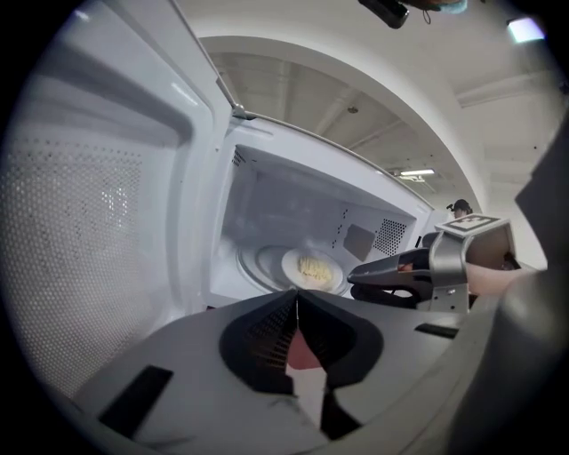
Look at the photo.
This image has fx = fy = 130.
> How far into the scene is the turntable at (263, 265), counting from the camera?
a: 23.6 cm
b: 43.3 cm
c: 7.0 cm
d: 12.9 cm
a
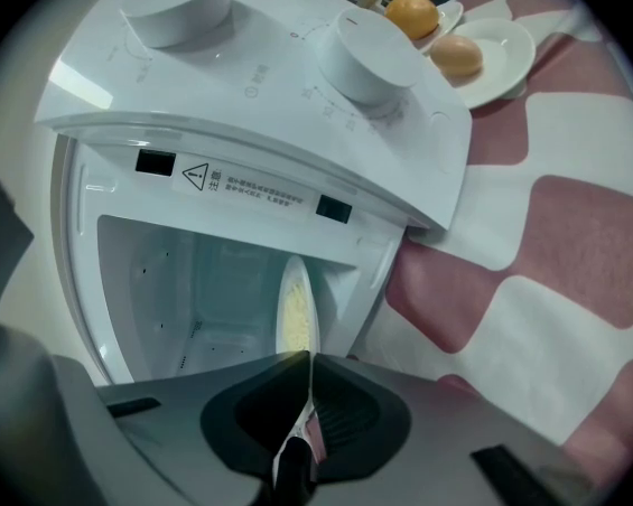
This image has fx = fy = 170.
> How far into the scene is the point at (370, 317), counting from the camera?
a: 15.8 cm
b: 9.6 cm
a
